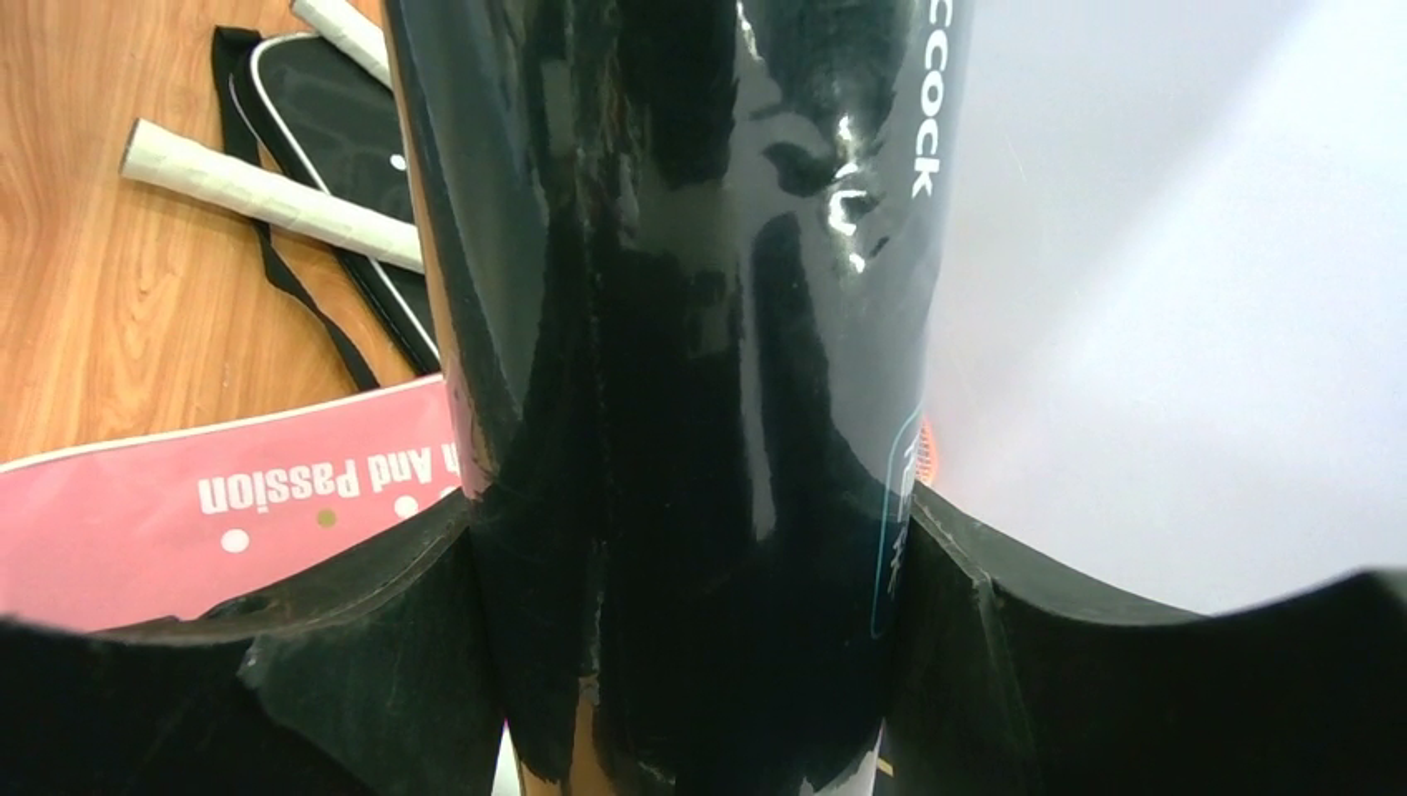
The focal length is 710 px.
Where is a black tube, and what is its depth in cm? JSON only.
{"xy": [681, 156], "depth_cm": 6.5}
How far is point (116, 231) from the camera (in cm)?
34.1
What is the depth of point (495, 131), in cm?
6.7
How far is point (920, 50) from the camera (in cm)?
6.9
